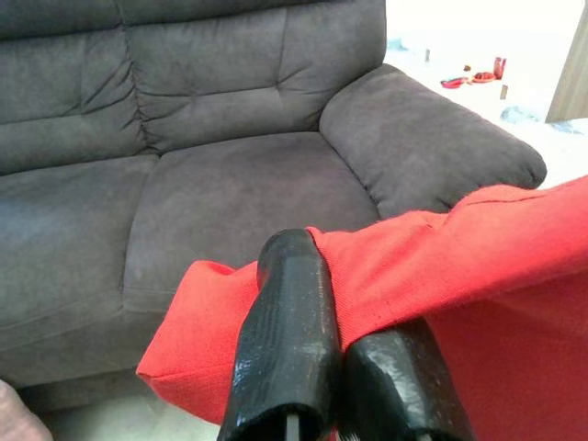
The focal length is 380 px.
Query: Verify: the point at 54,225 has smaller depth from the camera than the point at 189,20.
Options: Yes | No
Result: Yes
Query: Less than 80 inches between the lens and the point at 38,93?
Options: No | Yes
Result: Yes
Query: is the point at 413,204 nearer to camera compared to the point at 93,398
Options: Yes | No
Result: Yes
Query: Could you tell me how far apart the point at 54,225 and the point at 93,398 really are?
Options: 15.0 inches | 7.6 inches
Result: 15.0 inches
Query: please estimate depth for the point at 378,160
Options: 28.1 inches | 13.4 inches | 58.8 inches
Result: 28.1 inches
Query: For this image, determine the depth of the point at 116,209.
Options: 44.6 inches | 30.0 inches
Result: 30.0 inches
